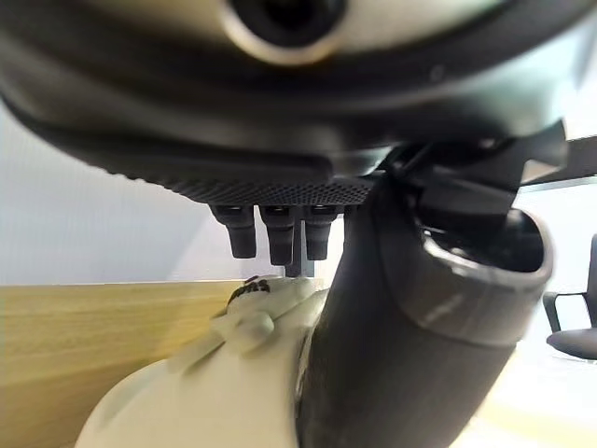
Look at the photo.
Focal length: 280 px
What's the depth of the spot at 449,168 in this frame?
5.7 cm.
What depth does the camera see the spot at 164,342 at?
16.6 cm.
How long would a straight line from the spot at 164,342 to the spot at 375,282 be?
15.3 cm.
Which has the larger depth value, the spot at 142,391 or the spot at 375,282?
The spot at 142,391.
